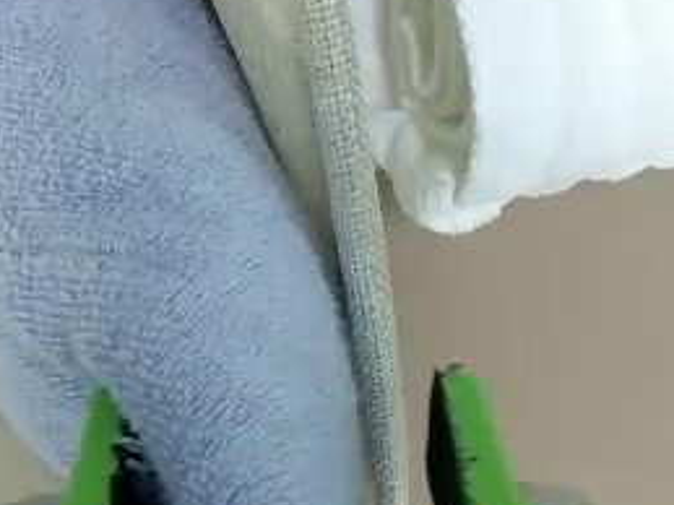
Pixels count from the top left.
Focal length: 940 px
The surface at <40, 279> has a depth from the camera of five inches.
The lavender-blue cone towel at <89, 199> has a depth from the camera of five inches.
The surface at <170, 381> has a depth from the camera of five inches.
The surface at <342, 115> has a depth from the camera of six inches.
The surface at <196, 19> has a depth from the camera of six inches.
